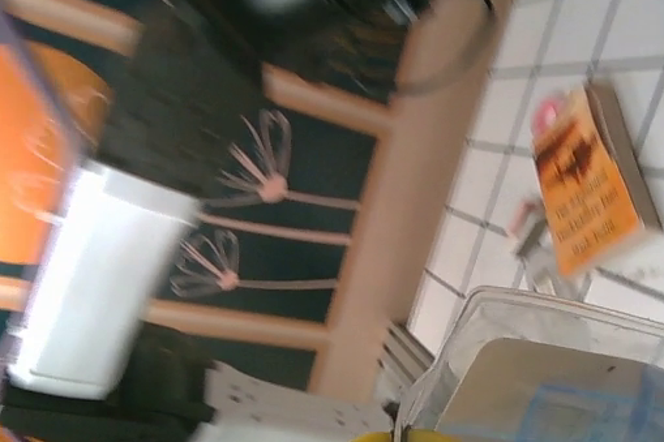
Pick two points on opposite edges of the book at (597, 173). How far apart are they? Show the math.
Real span ~ 10.4 cm
Edge pixels: (542, 193), (637, 159)
Apparent span = sqrt((637 - 542)**2 + (193 - 159)**2) = 101 px
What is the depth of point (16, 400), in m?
0.309
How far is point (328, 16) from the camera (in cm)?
20.6
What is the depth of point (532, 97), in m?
0.636
